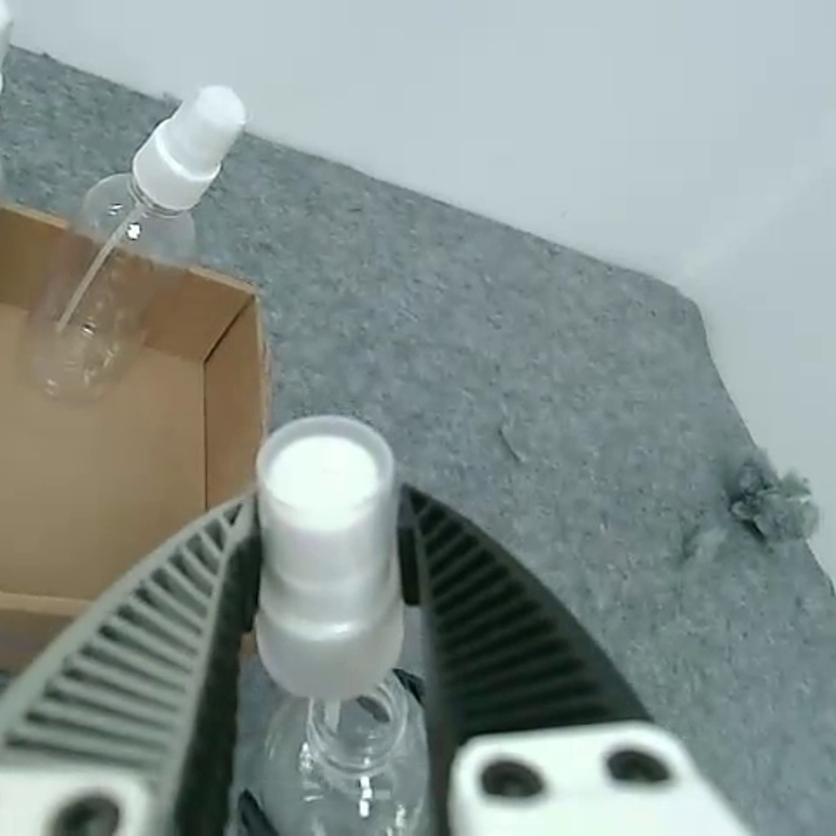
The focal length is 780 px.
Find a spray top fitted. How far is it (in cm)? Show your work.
Position in the image: (176, 164)
Edges: (150, 200), (231, 90)
Apparent size = √((231 - 150)² + (200 - 90)²) = 137 px
True size ≈ 4.4 cm
Distance = focal length · true size / apparent size = 780 · 4.4 / 137 = 25.1 cm
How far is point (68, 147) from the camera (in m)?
0.400
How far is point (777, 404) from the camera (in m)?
0.700
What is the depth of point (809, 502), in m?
0.604
